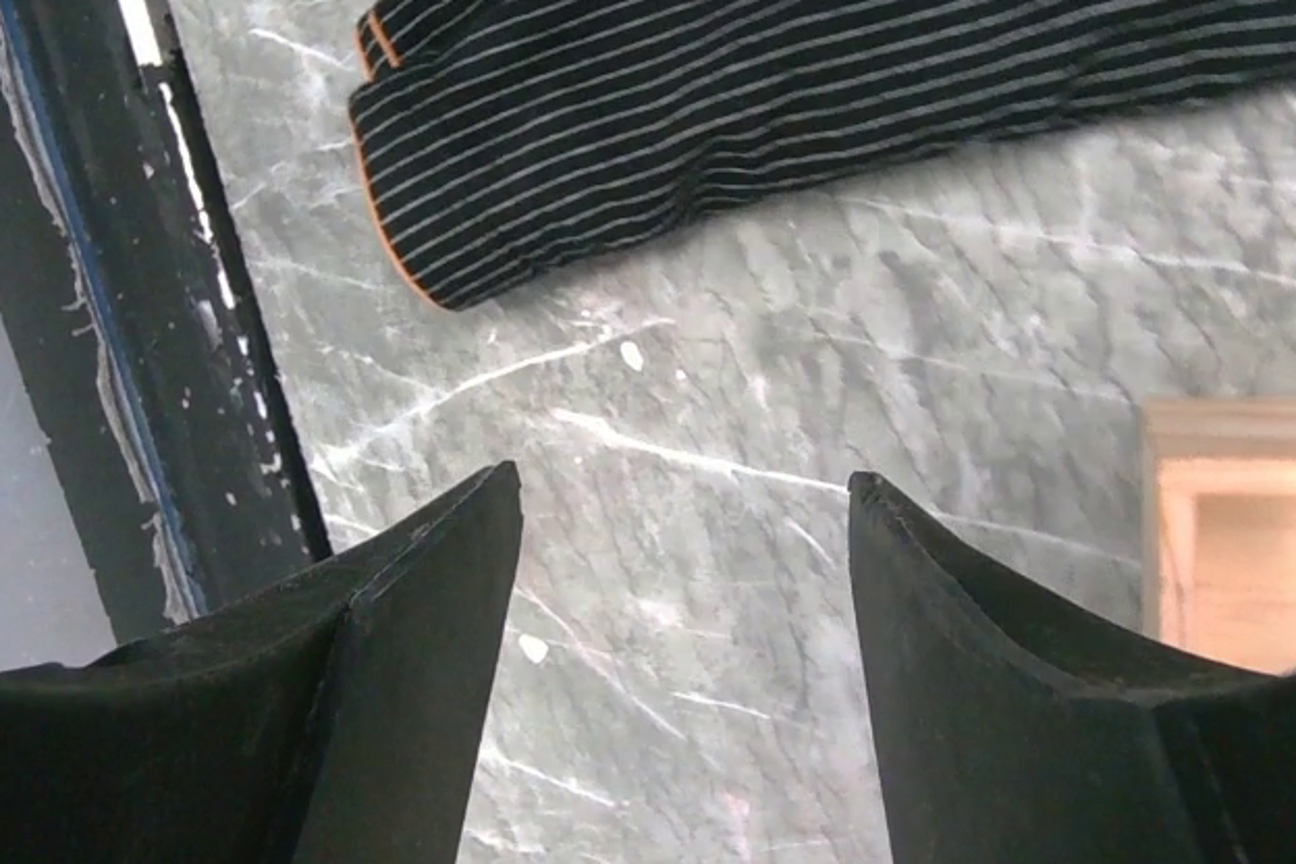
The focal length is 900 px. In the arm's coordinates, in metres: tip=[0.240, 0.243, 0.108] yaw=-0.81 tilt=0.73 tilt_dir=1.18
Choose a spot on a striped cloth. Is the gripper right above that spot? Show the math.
Striped cloth: at (705, 46)
Where the gripper would land: (821, 377)
Offset right in the picture ≈ -0.023 m
Offset up in the picture ≈ 0.081 m
Picture right, in the arm's axes = (cos(yaw), sin(yaw)) = (cos(-0.81), sin(-0.81)) = (0.689, -0.724)
Picture up, in the arm's axes = (-sin(yaw), cos(yaw)) = (0.724, 0.689)
Move = offset right × picture right + offset up × picture up = -0.023 × (0.689, -0.724) + 0.081 × (0.724, 0.689) = (0.043, 0.072) m
New position = tip + move = (0.240, 0.243) + (0.043, 0.072) = (0.283, 0.315) m
Distance to move = √(0.043² + 0.072²) = 0.084 m
Lined up (within 0.02 m)? 0.084 ≥ 0.02, so no
